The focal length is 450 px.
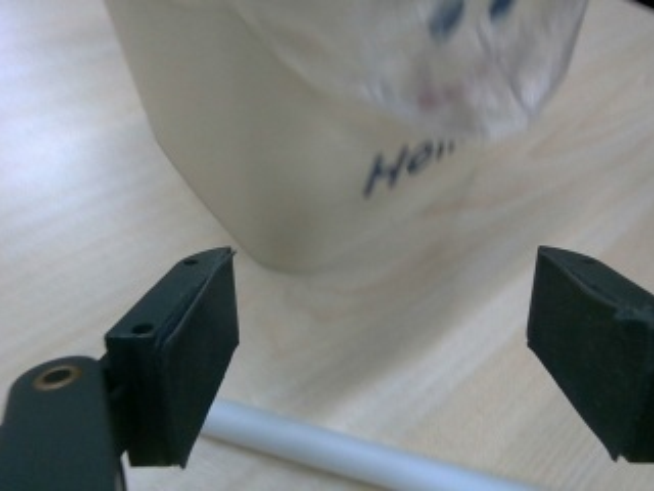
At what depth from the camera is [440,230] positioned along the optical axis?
0.216 meters

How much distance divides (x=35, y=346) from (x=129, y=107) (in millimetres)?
147

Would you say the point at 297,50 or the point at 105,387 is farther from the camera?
the point at 297,50

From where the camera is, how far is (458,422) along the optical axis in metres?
0.160

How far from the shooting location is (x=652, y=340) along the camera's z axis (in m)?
0.063

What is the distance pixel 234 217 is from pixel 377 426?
0.329ft

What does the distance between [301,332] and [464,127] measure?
10.0 centimetres

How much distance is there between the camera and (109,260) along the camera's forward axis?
0.639ft

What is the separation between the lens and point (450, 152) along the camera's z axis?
19.6cm

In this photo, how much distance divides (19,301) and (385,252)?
152 millimetres

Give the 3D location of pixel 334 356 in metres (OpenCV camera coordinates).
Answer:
(0.003, 0.043, 0.173)

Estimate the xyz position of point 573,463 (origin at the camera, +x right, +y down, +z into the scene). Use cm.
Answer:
(8.8, 7.8, 15.3)

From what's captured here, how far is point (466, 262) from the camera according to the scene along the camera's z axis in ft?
0.673

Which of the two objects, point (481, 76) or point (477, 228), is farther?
point (477, 228)

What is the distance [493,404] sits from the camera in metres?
0.165

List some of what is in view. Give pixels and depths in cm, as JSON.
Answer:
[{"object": "stick", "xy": [328, 451], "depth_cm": 15.1}]

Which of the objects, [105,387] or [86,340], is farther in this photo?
[86,340]

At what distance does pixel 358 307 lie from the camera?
0.614ft
